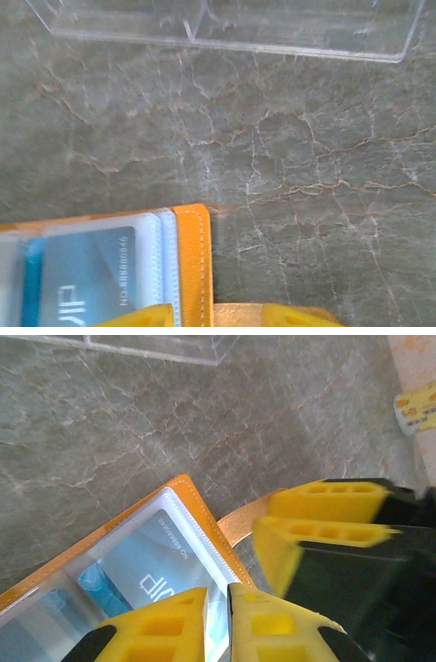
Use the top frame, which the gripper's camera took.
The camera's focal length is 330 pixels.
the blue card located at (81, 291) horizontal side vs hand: left
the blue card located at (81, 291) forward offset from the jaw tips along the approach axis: 3.3 centimetres
